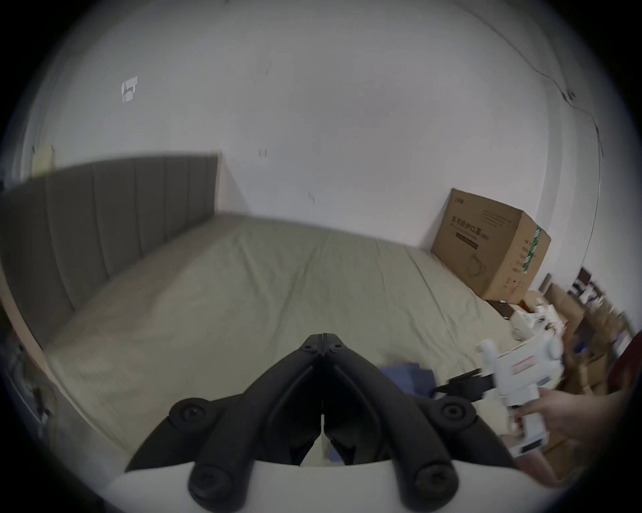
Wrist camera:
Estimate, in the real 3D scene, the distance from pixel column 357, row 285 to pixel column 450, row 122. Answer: Roughly 1.267 m.
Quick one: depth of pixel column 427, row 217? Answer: 1.170 m from the camera.
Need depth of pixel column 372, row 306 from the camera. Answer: Roughly 0.527 m from the viewpoint.
